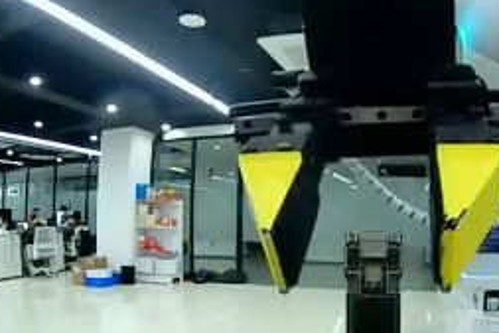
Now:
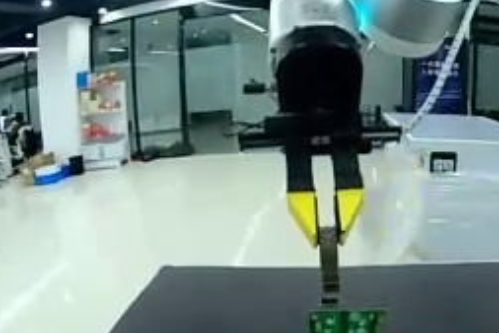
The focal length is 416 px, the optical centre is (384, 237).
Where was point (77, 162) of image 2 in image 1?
[129, 272]
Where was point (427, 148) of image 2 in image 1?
[481, 286]
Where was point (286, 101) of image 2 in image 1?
moved
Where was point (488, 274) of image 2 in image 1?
out of view
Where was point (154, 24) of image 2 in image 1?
[216, 149]
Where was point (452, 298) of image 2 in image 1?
out of view
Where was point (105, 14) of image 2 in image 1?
[168, 131]
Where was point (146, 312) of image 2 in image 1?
out of view
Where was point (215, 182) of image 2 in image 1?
[266, 312]
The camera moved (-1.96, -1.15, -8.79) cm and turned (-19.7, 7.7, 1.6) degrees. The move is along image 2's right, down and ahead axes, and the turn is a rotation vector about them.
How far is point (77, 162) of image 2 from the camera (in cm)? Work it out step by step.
In image 1: (129, 272)
Lens distortion: too large to triangulate
Estimated depth ≈ 468.9 cm
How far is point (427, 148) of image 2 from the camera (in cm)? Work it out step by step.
In image 1: (481, 286)
Lens distortion: small
Corrected for the turn = (481, 286) rotated by (19.7, -7.7, -1.6) degrees = (424, 139)
Disparity in y = 139 - 148 = -9 px, too small to triangulate
Estimated depth ≈ 238.4 cm
